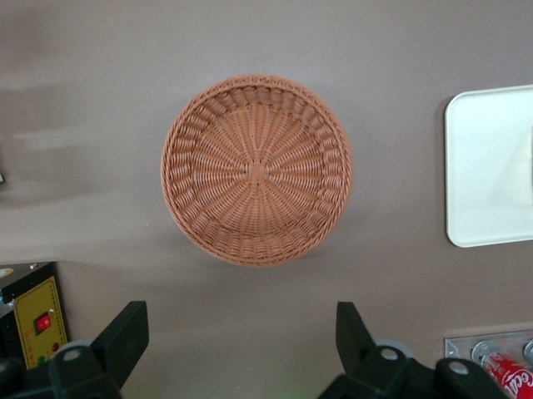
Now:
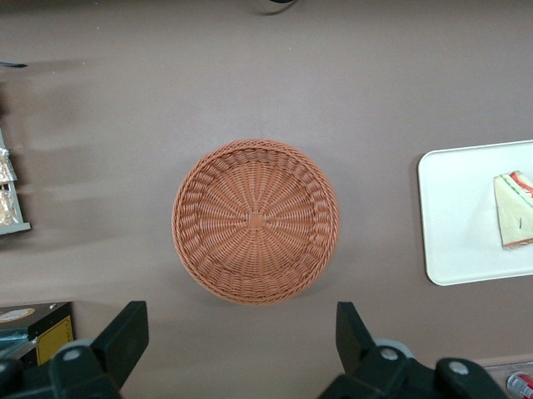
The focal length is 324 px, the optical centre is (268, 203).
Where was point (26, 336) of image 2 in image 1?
[1, 298]
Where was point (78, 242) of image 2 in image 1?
[58, 196]
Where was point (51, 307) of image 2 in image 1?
[31, 267]
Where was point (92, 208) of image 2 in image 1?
[70, 158]
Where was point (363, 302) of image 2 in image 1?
[375, 265]
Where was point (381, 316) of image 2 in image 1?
[394, 279]
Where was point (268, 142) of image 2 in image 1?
[271, 78]
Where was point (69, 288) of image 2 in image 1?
[52, 247]
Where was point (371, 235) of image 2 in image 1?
[387, 191]
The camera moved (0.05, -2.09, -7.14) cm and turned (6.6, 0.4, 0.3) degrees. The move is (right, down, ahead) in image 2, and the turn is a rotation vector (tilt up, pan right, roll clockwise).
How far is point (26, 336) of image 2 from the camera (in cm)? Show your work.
In image 1: (1, 298)
Lens distortion: small
Corrected for the turn = (1, 298) rotated by (-6.6, -0.4, -0.3) degrees = (-14, 342)
Parallax in x = -14 - 26 = -40 px
Pixels from centre = -14 - 268 = -282 px
Depth = (focal length × move right - pixels from centre × move ahead) / parallax = (324 × 0.05 - (-282) × (-7.14)) / (-40) = (16.2 - 2013.48) / (-40) = -1997.28 / (-40) = 49.9 cm
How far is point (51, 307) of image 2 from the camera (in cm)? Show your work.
In image 1: (31, 267)
Lens distortion: small
Corrected for the turn = (31, 267) rotated by (-6.6, -0.4, -0.3) degrees = (21, 309)
Parallax in x = 21 - 51 = -30 px
Pixels from centre = 21 - 268 = -247 px
Depth = (focal length × move right - pixels from centre × move ahead) / parallax = (324 × 0.05 - (-247) × (-7.14)) / (-30) = (16.2 - 1763.58) / (-30) = -1747.38 / (-30) = 58.2 cm
